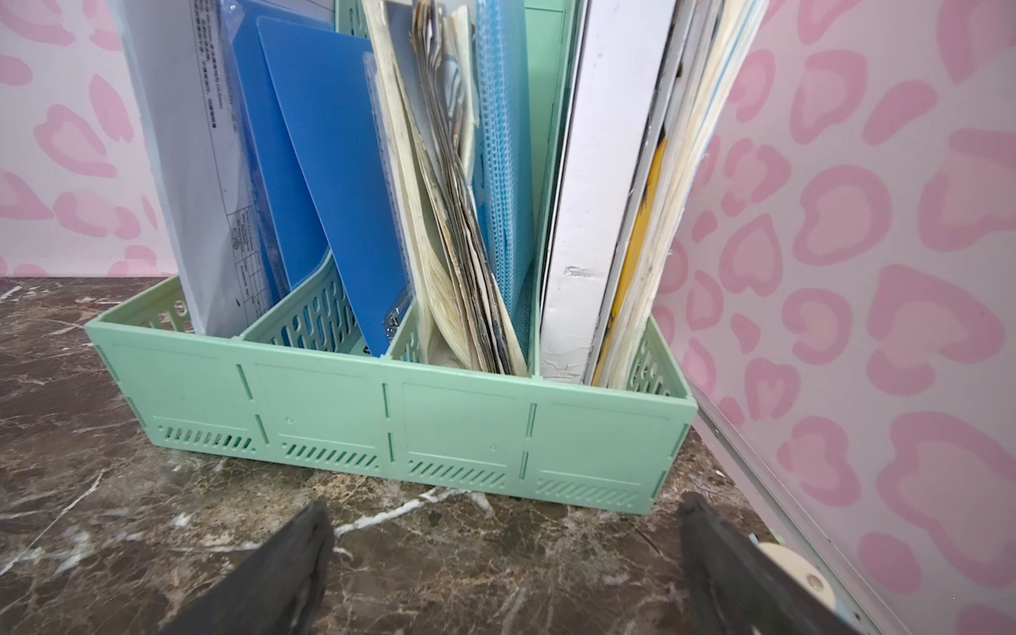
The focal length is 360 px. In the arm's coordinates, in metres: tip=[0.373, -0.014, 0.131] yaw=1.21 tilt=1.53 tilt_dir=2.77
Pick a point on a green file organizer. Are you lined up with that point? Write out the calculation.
Green file organizer: pixel (280, 393)
Going straight down, the gripper lands: below the picture
Gap right in the picture ~ -0.123 m
Gap up in the picture ~ 0.097 m
Picture right, in the arm's axes = (cos(yaw), sin(yaw)) = (cos(1.21), sin(1.21)) = (0.353, 0.936)
Picture up, in the arm's axes = (-sin(yaw), cos(yaw)) = (-0.936, 0.353)
Move = gap right * picture right + gap up * picture up = -0.123 * (0.353, 0.936) + 0.097 * (-0.936, 0.353) = (-0.134, -0.081) m
Target = tip + move = (0.373, -0.014) + (-0.134, -0.081) = (0.239, -0.095) m
Length of the move = sqrt((-0.134)**2 + (-0.081)**2) = 0.157 m
Lined up (within 0.02 m)? 0.157 >= 0.02, so no
